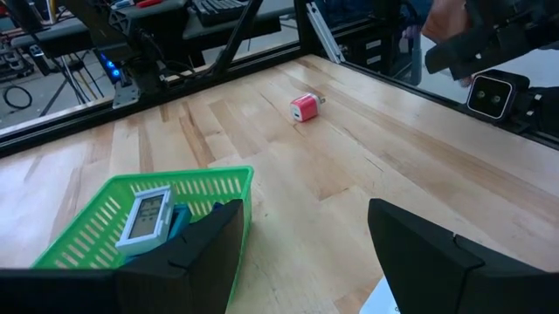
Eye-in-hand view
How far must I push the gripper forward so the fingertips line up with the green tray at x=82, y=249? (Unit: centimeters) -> ~9.8 centimeters
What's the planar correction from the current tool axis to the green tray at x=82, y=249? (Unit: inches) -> 7.0 inches to the left; 3.8 inches down
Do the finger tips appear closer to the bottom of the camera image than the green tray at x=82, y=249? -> no
